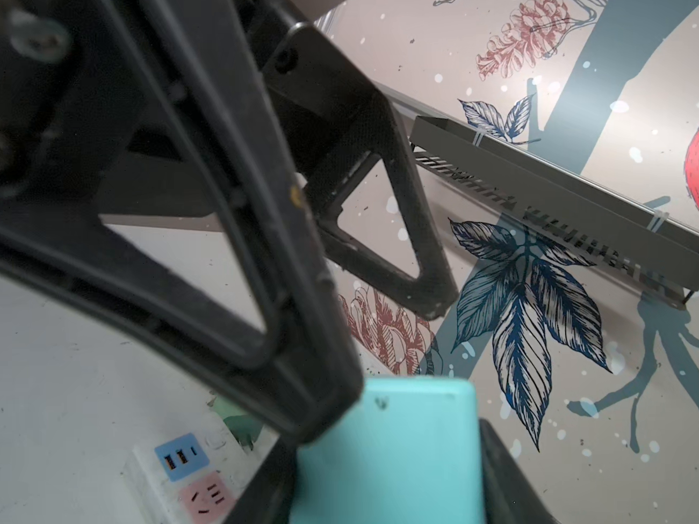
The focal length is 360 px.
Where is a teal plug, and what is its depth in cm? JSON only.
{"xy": [384, 466], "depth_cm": 7.5}
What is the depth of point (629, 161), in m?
0.552
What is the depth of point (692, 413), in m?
0.494
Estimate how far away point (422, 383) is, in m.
0.082
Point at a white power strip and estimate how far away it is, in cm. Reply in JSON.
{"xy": [164, 493], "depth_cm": 27.7}
